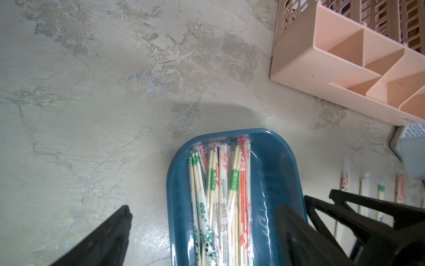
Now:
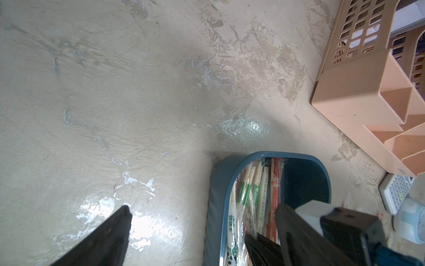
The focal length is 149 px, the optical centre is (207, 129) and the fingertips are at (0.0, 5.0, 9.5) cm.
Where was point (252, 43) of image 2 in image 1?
[191, 42]
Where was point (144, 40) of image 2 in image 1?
[88, 71]
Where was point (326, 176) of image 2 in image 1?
[285, 145]
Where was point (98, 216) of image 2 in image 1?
[71, 228]
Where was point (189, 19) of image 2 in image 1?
[125, 42]
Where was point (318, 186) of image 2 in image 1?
[285, 159]
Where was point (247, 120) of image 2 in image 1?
[201, 112]
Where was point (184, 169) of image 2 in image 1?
[145, 171]
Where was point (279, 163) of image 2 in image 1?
[245, 145]
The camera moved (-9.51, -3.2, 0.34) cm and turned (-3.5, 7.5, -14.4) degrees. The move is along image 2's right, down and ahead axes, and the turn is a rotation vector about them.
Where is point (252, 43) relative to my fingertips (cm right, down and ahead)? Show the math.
Same point in image 1: (191, 42)
Lens distortion: small
Corrected for the turn = (191, 42) rotated by (3.5, -7.5, 14.4) degrees = (195, 24)
Parallax in x = 195 - 252 = -57 px
Pixels from centre = 195 - 207 = -12 px
Depth = (focal length * move right - pixels from centre * move ahead) / parallax = (149 * (-9.51) - (-12) * 0.34) / (-57) = (-1416.99 - (-4.08)) / (-57) = -1412.91 / (-57) = 24.8 cm
Right of the camera: about 7.5 cm
Down from the camera: about -13.5 cm
From the fingertips = (right, down, depth) - fingertips = (7.5, -13.5, 24.8) - (0.0, 5.0, 9.5) = (7.5, -18.5, 15.3) cm
Between the fingers? no
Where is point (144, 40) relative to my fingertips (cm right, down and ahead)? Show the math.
Same point in image 1: (88, 71)
Lens distortion: small
Corrected for the turn = (88, 71) rotated by (3.5, -7.5, 14.4) degrees = (71, 17)
Parallax in x = 71 - 144 = -73 px
Pixels from centre = 71 - 207 = -136 px
Depth = (focal length * move right - pixels from centre * move ahead) / parallax = (149 * (-9.51) - (-136) * 0.34) / (-73) = (-1416.99 - (-46.24)) / (-73) = -1370.75 / (-73) = 18.8 cm
Right of the camera: about -8.0 cm
Down from the camera: about -10.5 cm
From the fingertips = (right, down, depth) - fingertips = (-8.0, -10.5, 18.8) - (0.0, 5.0, 9.5) = (-8.0, -15.5, 9.3) cm
Between the fingers? no
